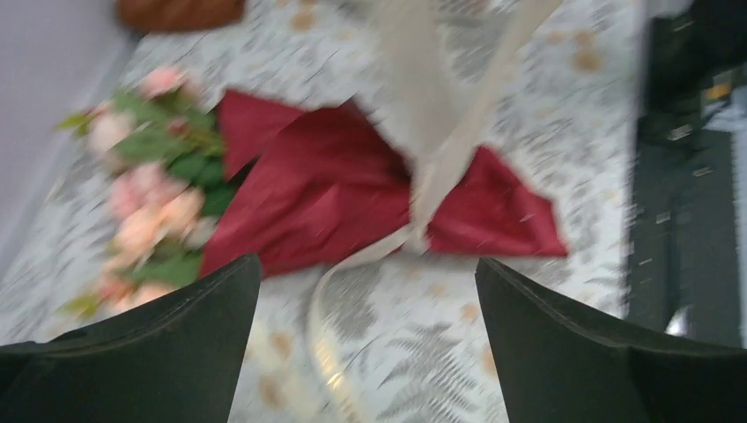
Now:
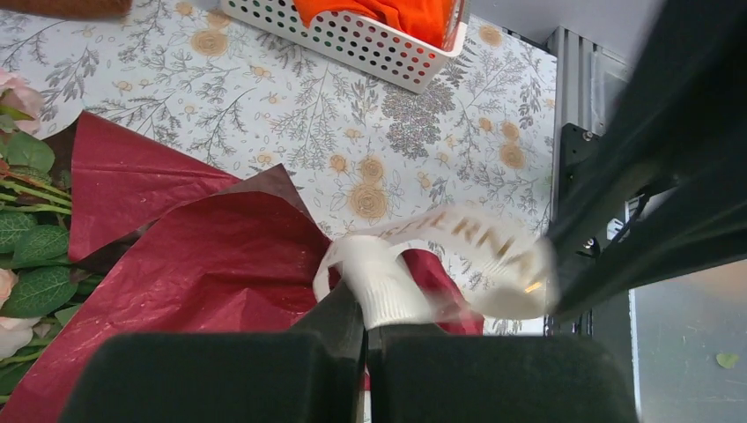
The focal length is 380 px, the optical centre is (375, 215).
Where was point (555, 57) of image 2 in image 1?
out of view
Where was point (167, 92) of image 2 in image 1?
[278, 66]
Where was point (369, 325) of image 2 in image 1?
moved
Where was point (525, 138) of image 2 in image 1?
[600, 42]
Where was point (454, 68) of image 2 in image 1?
out of view
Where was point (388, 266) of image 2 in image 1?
moved
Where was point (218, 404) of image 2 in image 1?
on the gripper
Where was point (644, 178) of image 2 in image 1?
moved
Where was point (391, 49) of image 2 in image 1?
out of view
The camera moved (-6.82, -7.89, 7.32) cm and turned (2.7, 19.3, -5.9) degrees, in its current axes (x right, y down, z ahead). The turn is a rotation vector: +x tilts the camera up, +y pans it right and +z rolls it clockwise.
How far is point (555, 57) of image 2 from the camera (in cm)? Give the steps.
Match in image 1: out of view, so can't triangulate
Depth ≈ 62.3 cm
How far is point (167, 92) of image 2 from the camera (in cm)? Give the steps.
Match in image 1: (278, 66)
Lens distortion: small
Corrected for the turn = (278, 66) rotated by (-2.7, -19.3, 5.9) degrees = (145, 48)
Disparity in y = 48 − 92 = -44 px
Pixels from centre = 48 − 215 = -167 px
Depth = (focal length × move down − pixels from centre × move ahead) / disparity = (380 × (-7.89) − (-167) × 7.32) / (-44) = (-2998.2 − (-1222.44)) / (-44) = -1775.76 / (-44) = 40.4 cm
